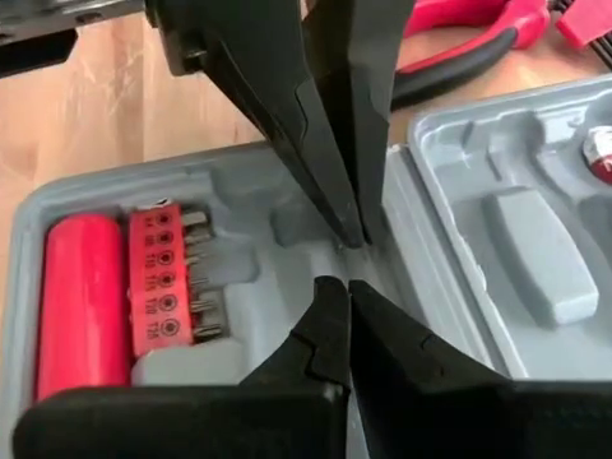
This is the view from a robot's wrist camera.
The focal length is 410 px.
**please estimate depth for the surface at (x=477, y=28)
A) 63 cm B) 21 cm C) 44 cm D) 30 cm**
B) 21 cm

**Please compute the straight-line distance between the surface at (x=278, y=292) and the surface at (x=477, y=28).
A) 17 cm B) 38 cm**
A) 17 cm

**Checking: how far is the surface at (x=528, y=92) from my camera right now?
A) 24 cm B) 15 cm C) 36 cm**
B) 15 cm

**The surface at (x=547, y=26) farther than the surface at (x=120, y=250) by?
A) 8 cm B) 4 cm**
A) 8 cm

**Is the surface at (x=536, y=293) less than 7 cm from the camera?
A) No B) Yes**
A) No

